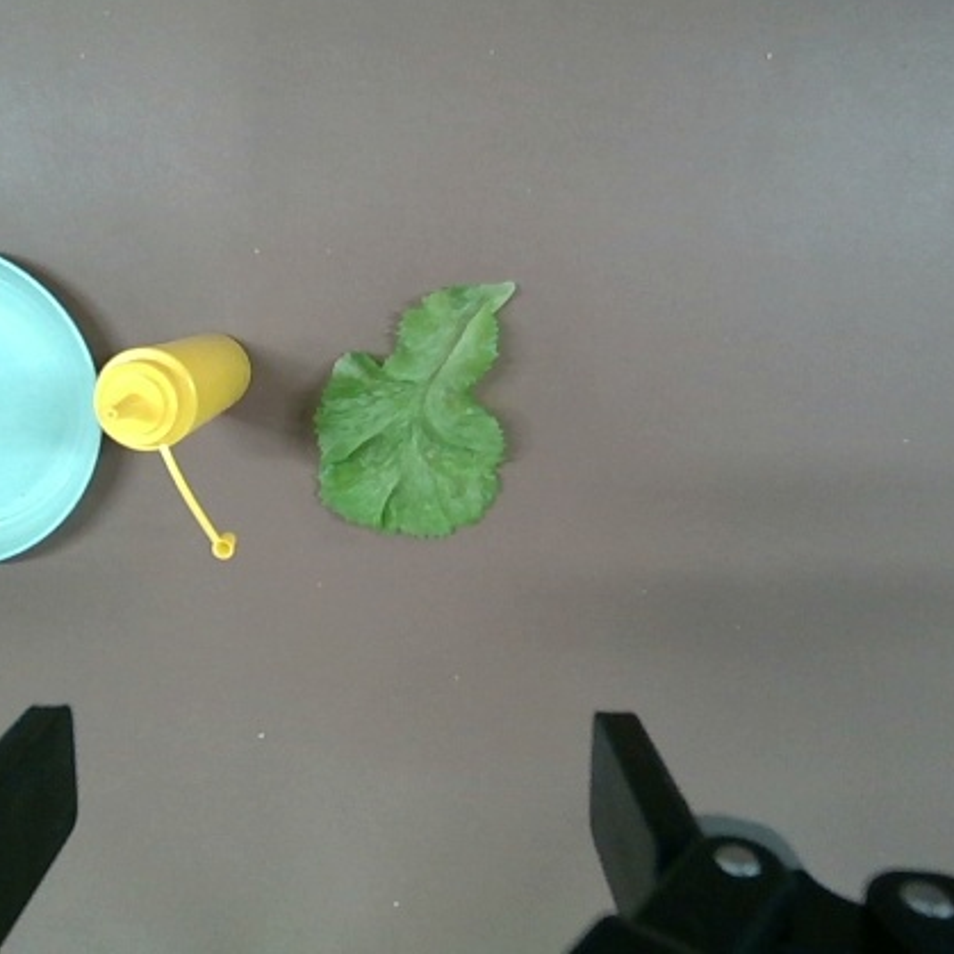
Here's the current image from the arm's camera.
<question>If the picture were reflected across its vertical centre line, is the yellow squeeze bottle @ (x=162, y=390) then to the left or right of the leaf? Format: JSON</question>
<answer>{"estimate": "right"}</answer>
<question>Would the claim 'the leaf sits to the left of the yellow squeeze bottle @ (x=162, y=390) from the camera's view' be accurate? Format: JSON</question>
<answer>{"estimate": "no"}</answer>
